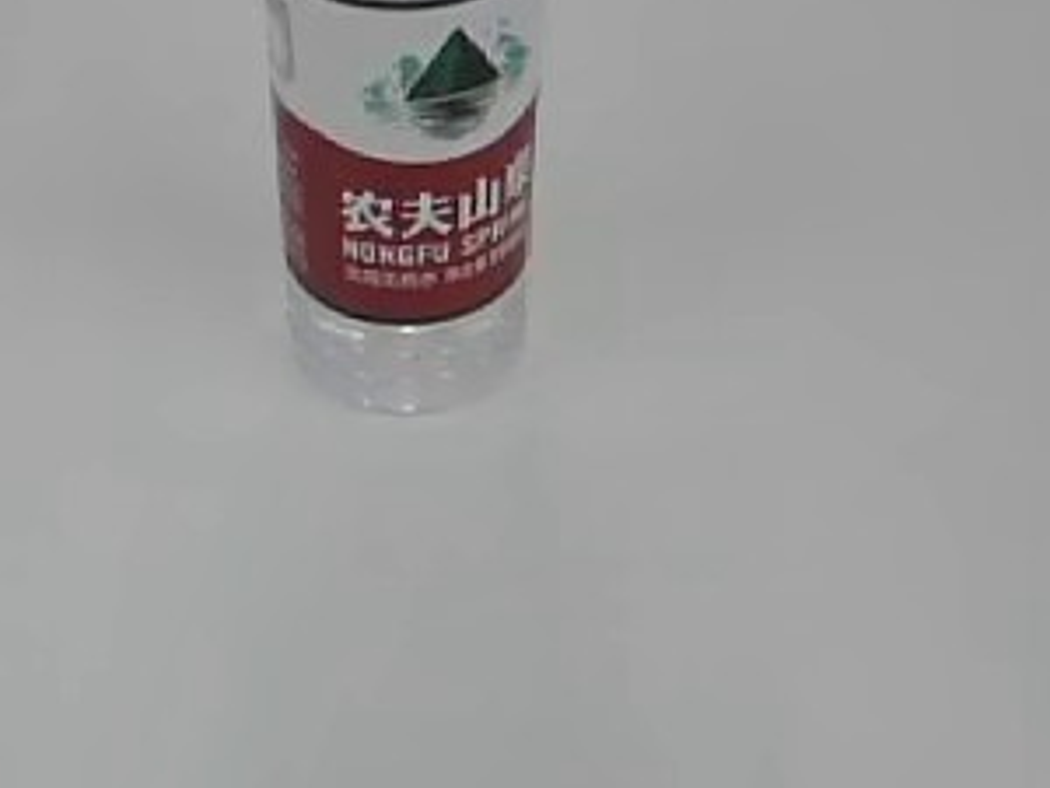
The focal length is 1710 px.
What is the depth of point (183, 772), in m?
0.384
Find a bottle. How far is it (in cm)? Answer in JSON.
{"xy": [407, 124], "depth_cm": 37.3}
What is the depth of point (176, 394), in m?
0.452
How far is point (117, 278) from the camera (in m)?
0.478
